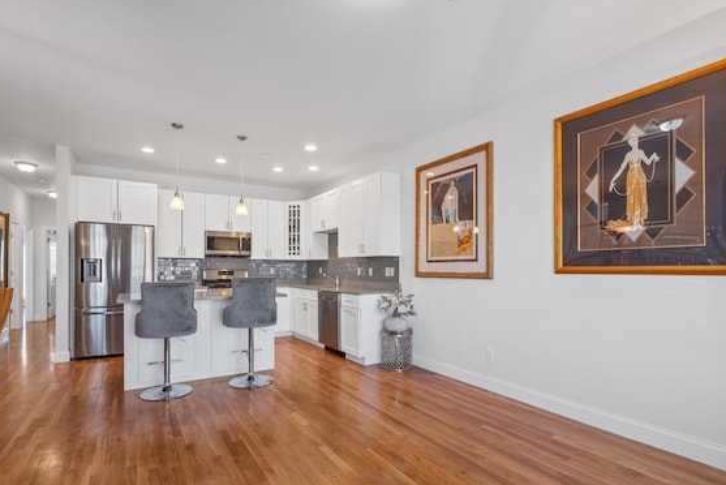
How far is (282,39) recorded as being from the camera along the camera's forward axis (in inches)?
102

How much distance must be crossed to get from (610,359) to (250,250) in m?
5.18

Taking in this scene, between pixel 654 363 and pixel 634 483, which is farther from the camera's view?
pixel 654 363

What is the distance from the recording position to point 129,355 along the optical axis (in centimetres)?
351

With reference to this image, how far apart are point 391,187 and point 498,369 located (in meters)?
2.48

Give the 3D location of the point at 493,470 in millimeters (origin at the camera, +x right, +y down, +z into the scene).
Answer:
(760, 1339, 2268)

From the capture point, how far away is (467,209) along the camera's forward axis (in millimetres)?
4074

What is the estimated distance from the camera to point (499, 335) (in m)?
3.66

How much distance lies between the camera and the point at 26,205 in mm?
7716

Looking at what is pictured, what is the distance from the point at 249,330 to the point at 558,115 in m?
3.38

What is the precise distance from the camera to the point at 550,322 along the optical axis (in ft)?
10.7

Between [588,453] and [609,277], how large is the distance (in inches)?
48.5

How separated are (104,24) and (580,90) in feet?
11.2

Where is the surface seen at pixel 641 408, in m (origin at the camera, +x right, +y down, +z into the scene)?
(1.90, 1.14, 2.72)

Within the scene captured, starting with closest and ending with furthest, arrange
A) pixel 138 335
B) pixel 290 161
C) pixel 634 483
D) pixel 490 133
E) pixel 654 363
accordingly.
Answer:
pixel 634 483 < pixel 654 363 < pixel 138 335 < pixel 490 133 < pixel 290 161

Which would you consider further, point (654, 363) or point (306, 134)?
point (306, 134)

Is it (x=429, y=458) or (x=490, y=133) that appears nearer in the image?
(x=429, y=458)

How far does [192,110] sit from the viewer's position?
365cm

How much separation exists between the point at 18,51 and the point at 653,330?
15.7 ft

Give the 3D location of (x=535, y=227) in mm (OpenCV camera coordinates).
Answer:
(1483, -127, 3434)

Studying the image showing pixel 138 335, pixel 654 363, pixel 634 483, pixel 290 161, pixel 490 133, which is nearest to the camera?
pixel 634 483

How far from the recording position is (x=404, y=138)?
15.3 ft

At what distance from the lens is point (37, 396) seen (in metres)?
3.26
